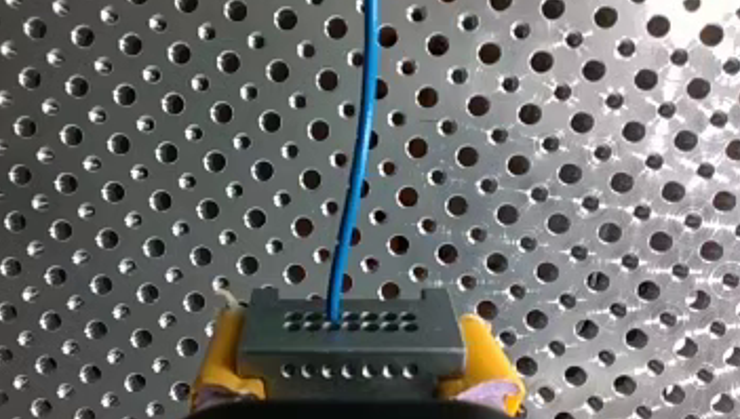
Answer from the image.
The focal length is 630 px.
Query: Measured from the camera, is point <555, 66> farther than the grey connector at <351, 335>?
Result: Yes
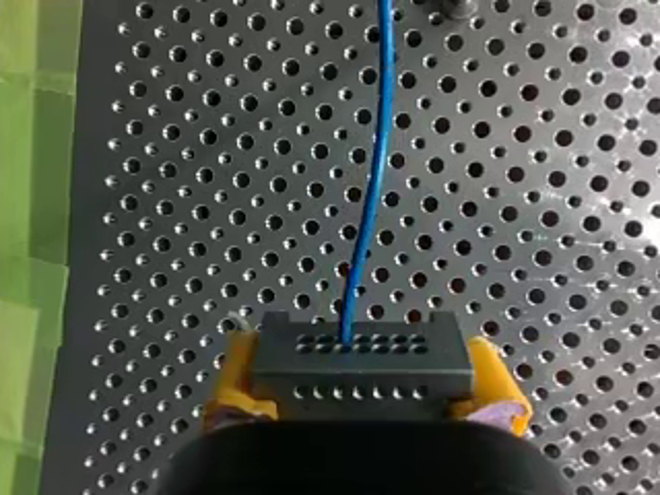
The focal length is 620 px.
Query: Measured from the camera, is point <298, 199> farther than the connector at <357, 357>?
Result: Yes
